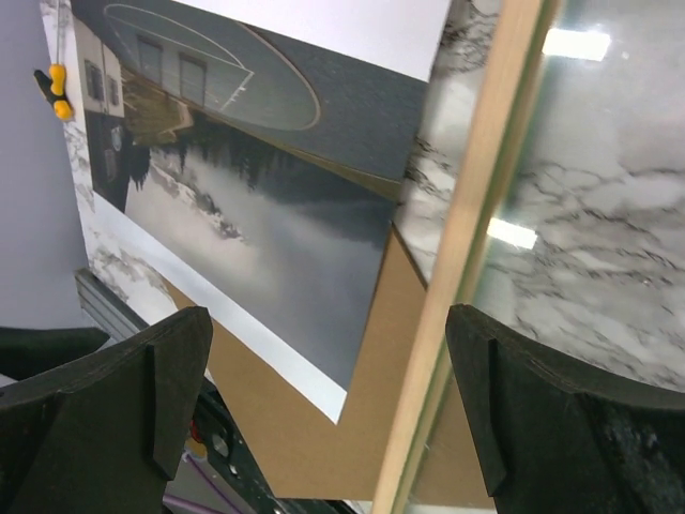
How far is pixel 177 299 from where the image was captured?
0.454 m

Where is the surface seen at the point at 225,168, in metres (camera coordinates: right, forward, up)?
(-0.093, 0.326, 0.070)

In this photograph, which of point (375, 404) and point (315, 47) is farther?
point (375, 404)

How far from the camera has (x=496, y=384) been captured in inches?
4.08

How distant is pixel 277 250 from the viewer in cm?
31.7

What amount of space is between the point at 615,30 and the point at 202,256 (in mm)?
341

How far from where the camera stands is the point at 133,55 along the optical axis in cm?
35.8

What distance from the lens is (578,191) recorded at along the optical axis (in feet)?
0.590

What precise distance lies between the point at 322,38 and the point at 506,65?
0.378 feet

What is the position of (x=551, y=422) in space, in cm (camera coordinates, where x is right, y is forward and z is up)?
(3.7, 7.6, -3.0)

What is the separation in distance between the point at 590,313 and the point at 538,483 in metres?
0.135

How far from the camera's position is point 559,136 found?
0.178 meters

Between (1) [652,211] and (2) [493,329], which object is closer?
(2) [493,329]

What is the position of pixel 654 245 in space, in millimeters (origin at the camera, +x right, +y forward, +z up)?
(126, 169, 6)

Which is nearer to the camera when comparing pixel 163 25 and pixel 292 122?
pixel 292 122

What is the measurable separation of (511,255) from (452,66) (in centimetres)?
9.5

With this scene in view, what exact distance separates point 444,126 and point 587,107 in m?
0.063

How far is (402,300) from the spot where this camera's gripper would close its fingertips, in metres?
0.114

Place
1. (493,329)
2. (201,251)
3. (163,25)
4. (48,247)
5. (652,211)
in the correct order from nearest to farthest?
1. (493,329)
2. (652,211)
3. (163,25)
4. (201,251)
5. (48,247)

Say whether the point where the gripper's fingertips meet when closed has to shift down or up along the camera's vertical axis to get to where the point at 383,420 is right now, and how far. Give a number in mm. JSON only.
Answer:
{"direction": "down", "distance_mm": 96}

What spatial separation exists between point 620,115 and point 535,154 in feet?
0.113

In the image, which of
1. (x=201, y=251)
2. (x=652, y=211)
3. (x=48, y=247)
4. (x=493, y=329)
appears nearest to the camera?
(x=493, y=329)

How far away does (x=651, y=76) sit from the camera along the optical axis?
0.153 meters

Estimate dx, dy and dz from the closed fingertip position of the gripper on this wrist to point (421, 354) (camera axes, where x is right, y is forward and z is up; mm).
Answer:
(48, 84, -33)

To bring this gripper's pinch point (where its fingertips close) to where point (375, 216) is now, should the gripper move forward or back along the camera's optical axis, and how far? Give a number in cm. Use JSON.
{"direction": "forward", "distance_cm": 9.8}

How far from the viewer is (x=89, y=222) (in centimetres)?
55.8

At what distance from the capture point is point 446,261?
20.4 cm
